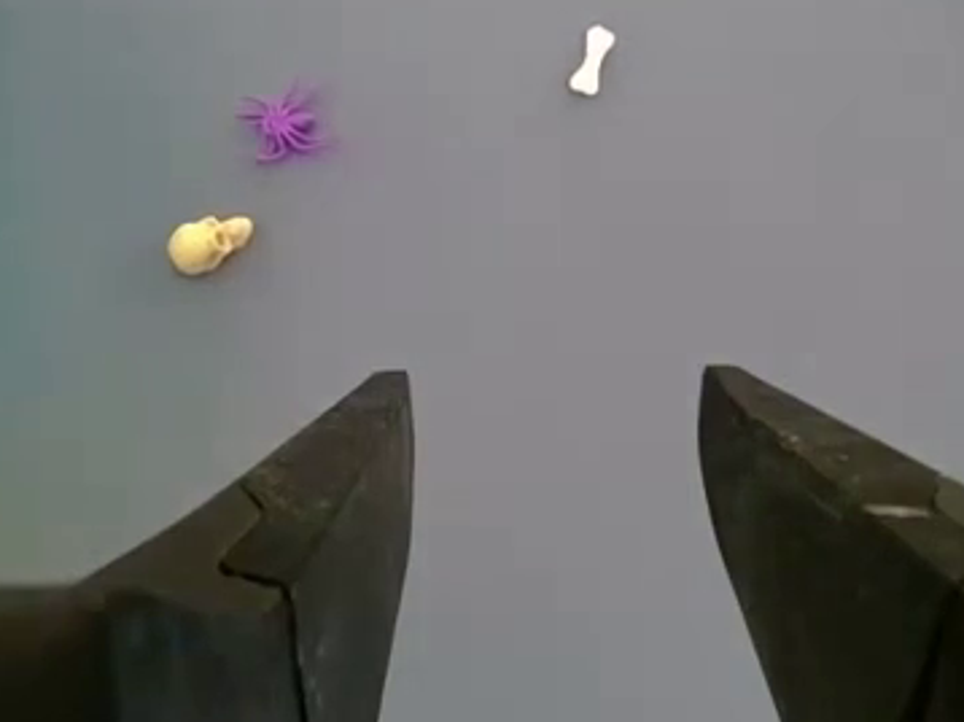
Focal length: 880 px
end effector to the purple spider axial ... 7.2 inches
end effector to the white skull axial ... 5.8 inches
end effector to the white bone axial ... 8.1 inches
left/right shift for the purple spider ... 2.7 inches to the left
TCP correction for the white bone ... 1.3 inches to the right and 0.8 inches up
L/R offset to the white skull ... 3.4 inches to the left
